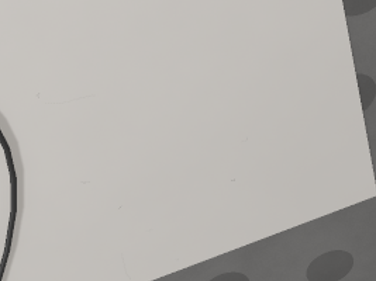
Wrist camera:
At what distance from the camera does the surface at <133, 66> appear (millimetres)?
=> The surface at <133, 66> sits about 437 millimetres away.
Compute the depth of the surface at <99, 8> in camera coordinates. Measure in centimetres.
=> The depth is 41.4 centimetres.
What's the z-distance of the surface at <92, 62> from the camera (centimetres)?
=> I'd estimate 42.9 centimetres.
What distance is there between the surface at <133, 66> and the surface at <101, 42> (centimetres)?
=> Best guess: 2.0 centimetres.
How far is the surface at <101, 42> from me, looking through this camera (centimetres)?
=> I'd estimate 42.4 centimetres.
